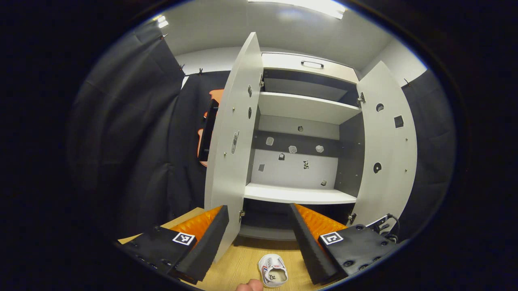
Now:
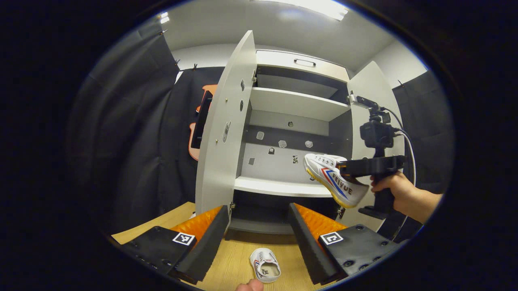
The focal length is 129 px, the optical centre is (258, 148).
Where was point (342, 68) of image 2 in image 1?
[351, 68]
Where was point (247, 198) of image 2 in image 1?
[257, 206]
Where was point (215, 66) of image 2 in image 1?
[221, 70]
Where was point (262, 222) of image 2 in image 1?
[272, 229]
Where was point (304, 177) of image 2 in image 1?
[316, 183]
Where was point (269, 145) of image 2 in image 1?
[279, 151]
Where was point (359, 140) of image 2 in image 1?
[371, 142]
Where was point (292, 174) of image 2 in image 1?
[303, 180]
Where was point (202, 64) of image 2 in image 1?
[207, 69]
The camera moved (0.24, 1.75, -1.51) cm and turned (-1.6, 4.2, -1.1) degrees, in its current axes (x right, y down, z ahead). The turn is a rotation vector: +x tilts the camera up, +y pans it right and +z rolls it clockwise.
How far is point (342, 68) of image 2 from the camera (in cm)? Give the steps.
Same point in image 1: (351, 68)
Lens distortion: too large to triangulate
Depth ≈ 45.4 cm
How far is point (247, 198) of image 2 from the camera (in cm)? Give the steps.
Same point in image 1: (257, 206)
Lens distortion: too large to triangulate
Depth ≈ 71.6 cm
